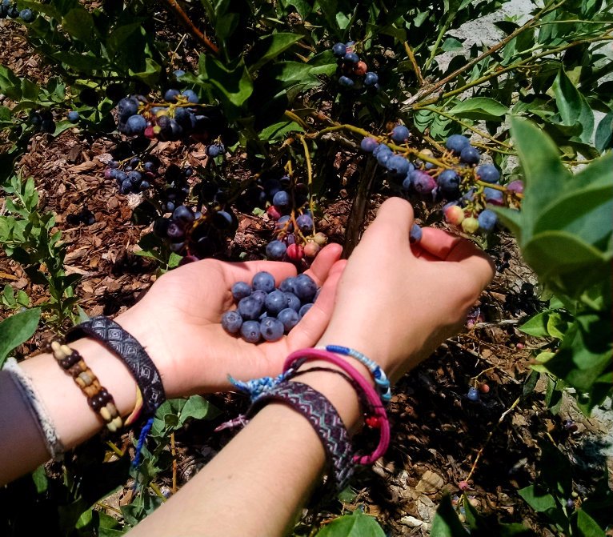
For this image, determine the depth of the green leaf at 537,173. Roughly is fine.
approximately 316 mm
the depth at the blue bracelet at 371,367? Roughly is fine.
approximately 462 mm
Camera distance of the pink bracelet at 365,388? Roughly is fine.
approximately 453 mm
In this image, which is closer: the blueberry cluster at 448,179 or the spot at 605,225?
the spot at 605,225
How do the spot at 22,425 and the spot at 282,270 compare, which is closer to the camera?
the spot at 22,425
